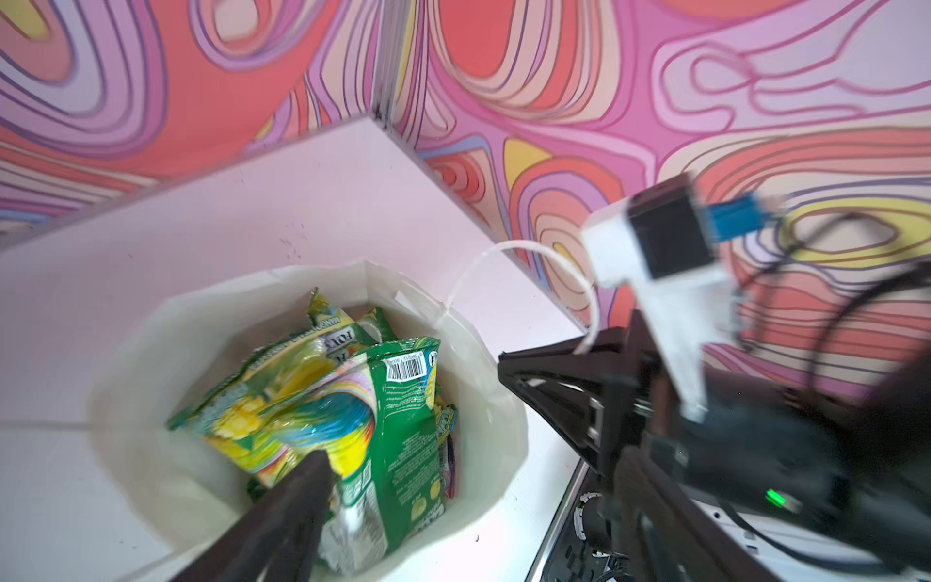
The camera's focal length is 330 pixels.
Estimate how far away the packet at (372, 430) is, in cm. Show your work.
True size: about 12.8 cm
Opposite edges: (344, 362), (414, 533)
Size in the image = sqrt((414 - 344)^2 + (533 - 362)^2) = 185 px
Distance from the camera = focal length * true size / size in the image = 330 * 12.8 / 185 = 22.8 cm
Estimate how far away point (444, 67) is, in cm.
60.2
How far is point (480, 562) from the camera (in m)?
0.405
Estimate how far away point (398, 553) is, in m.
0.220
